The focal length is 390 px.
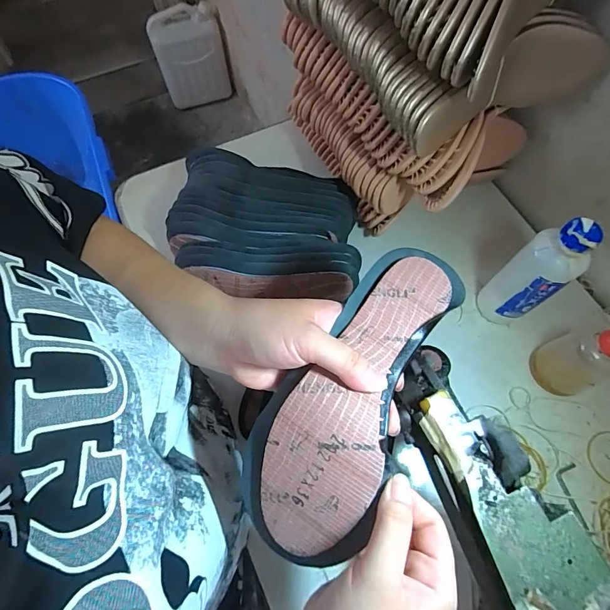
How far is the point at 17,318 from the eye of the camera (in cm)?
18.8

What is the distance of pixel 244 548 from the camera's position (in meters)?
0.409

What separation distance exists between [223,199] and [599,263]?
1.548 ft

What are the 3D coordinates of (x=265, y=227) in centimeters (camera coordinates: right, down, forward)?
(-4.9, -9.5, 48.3)

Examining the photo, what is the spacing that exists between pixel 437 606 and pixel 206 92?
72.82 inches

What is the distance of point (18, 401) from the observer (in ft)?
0.578

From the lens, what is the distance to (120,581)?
0.588 ft

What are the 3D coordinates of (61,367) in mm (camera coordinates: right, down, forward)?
(-121, 31, 194)

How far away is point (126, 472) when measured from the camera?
212 mm

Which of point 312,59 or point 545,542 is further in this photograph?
point 312,59

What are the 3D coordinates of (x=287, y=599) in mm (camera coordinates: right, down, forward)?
(-19, 306, 409)

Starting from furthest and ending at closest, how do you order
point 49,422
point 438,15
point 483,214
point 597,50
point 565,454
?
point 483,214 → point 565,454 → point 597,50 → point 438,15 → point 49,422

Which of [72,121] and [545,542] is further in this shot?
[72,121]

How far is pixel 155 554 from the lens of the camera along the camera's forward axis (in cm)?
20.1

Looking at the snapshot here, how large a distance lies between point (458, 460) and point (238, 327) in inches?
6.99

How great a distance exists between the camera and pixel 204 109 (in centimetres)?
172.2

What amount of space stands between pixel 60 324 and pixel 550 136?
1.779 feet

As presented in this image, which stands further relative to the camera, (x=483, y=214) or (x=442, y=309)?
(x=483, y=214)

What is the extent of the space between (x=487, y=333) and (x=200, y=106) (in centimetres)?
166.9

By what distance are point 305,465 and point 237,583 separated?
11.04 inches

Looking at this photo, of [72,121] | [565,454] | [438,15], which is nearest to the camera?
[438,15]

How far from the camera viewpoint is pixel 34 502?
175 millimetres

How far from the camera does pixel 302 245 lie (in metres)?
0.475
